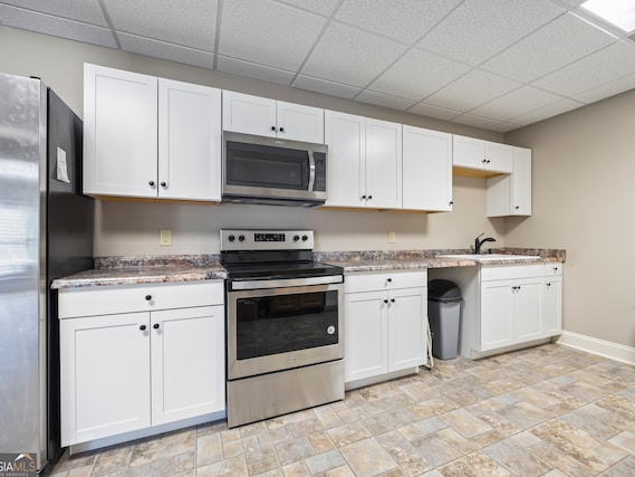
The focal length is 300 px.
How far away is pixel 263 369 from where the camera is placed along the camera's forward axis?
1.89 meters

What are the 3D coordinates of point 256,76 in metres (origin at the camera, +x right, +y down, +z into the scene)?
(-0.52, -1.39, 2.54)

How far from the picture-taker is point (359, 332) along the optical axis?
2.23 meters

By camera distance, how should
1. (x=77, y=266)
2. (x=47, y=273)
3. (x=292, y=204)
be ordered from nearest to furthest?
(x=47, y=273) < (x=77, y=266) < (x=292, y=204)

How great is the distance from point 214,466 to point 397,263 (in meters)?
1.79

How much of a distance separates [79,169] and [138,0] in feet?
3.46

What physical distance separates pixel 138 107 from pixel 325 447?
2.36 meters

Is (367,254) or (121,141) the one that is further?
(367,254)

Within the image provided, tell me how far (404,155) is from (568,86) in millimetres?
1580

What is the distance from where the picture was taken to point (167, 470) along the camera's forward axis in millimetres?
1492

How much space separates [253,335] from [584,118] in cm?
387

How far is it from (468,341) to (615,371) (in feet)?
3.89

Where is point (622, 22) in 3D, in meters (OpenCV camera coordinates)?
(1.96, -1.38, 1.86)

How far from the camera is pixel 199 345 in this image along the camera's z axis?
179 cm

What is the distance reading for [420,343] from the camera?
8.08ft

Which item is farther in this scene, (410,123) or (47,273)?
(410,123)

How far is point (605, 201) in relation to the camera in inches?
113

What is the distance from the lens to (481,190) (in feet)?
12.0

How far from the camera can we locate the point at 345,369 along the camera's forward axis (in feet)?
7.16

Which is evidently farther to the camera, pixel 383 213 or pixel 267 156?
pixel 383 213

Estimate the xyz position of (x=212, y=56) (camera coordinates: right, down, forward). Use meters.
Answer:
(-0.80, -1.39, 2.26)

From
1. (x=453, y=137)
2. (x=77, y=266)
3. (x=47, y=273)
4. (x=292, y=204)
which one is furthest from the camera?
(x=453, y=137)

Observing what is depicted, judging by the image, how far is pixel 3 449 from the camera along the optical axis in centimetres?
140
